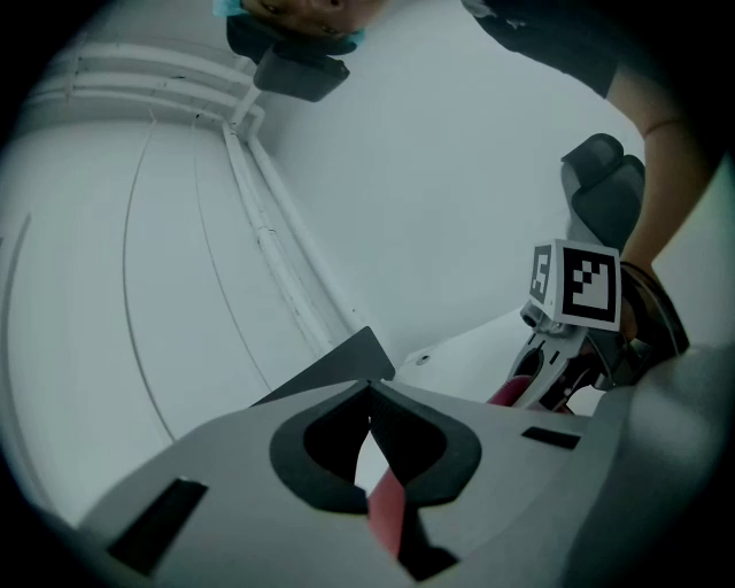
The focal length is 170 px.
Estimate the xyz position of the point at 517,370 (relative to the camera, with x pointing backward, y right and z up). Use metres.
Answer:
(-0.149, 0.165, -0.084)

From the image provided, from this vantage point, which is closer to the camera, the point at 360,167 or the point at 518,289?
the point at 518,289

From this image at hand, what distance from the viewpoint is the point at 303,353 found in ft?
1.920

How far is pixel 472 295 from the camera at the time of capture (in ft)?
2.174

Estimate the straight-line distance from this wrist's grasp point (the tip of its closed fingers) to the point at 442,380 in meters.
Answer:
0.493

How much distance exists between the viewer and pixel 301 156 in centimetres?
95.5

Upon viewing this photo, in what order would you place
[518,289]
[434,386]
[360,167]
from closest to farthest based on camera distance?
1. [434,386]
2. [518,289]
3. [360,167]

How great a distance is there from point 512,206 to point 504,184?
9.5 cm

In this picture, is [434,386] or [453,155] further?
[453,155]

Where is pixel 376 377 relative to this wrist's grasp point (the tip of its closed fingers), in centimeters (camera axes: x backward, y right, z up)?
(-47.9, 2.0, -24.5)

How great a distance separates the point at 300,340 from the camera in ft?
1.971

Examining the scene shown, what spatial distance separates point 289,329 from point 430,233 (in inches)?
26.76

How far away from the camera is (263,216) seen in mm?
654

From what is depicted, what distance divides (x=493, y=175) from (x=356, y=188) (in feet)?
2.096

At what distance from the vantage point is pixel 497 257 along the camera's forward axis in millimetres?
591

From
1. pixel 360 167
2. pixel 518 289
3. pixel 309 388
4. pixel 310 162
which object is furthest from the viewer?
pixel 310 162

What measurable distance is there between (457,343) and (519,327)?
0.244 metres

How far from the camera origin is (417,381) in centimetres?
56.3

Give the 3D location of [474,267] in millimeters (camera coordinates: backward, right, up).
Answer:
(-639, 434, 112)

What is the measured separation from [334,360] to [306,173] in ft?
3.694

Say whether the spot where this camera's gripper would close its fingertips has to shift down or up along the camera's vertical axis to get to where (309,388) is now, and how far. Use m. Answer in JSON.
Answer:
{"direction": "down", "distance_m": 0.194}

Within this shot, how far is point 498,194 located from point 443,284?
438 mm

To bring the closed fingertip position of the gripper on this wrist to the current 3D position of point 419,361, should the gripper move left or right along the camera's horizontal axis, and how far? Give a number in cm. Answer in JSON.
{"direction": "right", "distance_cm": 21.1}

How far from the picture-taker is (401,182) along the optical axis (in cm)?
71.0

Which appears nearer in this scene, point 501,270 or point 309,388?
point 309,388

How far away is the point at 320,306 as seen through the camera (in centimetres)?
75.1

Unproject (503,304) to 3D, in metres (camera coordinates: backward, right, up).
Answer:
(-0.606, 0.553, -0.043)
